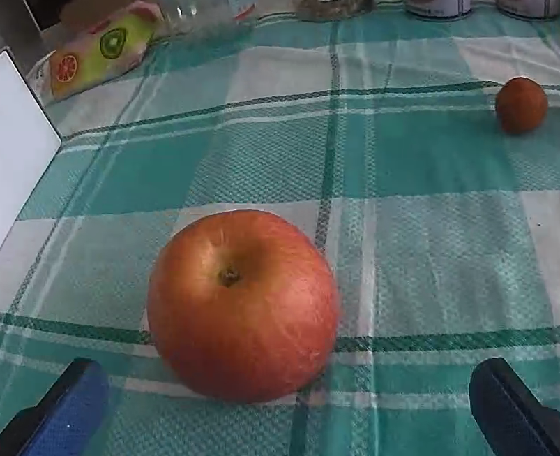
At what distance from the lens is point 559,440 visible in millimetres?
63

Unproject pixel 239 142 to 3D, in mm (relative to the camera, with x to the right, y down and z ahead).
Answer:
(-25, -51, 256)

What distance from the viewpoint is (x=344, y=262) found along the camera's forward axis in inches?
7.15

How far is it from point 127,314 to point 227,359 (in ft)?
0.298

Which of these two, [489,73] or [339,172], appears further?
[489,73]

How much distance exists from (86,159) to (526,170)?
291mm

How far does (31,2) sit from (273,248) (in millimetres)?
3599

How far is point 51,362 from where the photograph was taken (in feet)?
0.604

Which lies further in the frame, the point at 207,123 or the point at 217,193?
the point at 207,123

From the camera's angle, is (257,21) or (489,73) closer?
(489,73)

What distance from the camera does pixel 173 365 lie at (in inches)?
5.22

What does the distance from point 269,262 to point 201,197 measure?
121 millimetres

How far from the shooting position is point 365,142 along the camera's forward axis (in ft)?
0.754

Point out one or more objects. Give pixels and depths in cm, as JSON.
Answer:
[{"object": "checked tablecloth", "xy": [489, 246], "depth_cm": 16.8}, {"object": "apple", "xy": [242, 302], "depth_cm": 12.1}]

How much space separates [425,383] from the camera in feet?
0.454

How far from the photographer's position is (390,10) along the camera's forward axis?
34.7 cm

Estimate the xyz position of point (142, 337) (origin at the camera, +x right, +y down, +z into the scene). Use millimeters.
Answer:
(-62, 49, 182)

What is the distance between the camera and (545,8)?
283mm
